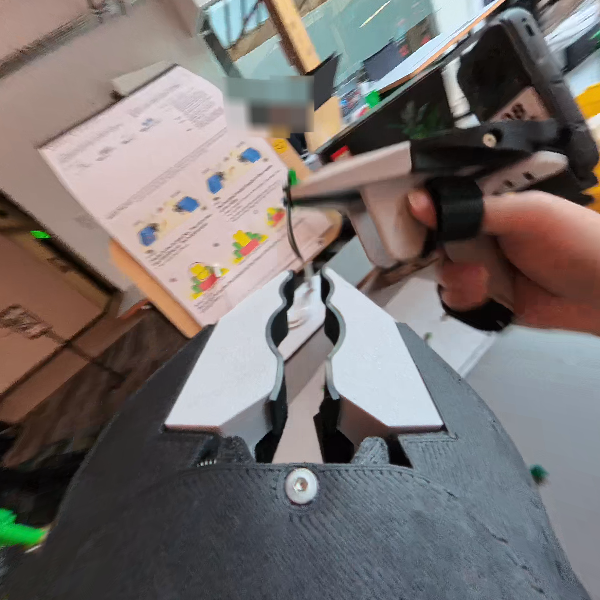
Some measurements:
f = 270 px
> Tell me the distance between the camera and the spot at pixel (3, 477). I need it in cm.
about 170 centimeters
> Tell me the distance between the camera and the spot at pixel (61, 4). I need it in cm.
about 304 centimeters
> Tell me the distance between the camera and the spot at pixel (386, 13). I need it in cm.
about 419 centimeters
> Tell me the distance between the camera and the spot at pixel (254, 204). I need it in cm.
about 46 centimeters
